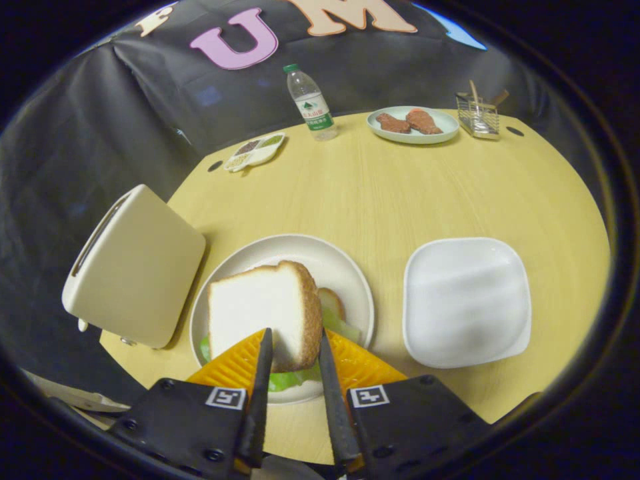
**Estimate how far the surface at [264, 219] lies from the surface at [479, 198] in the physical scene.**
I get 339 mm.

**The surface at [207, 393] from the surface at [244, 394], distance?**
My estimate is 15 mm.

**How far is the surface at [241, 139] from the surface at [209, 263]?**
approx 633 mm

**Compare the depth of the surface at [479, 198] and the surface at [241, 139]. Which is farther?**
The farther one is the surface at [241, 139].

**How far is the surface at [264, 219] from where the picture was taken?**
About 339 mm.

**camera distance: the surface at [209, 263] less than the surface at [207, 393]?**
No.

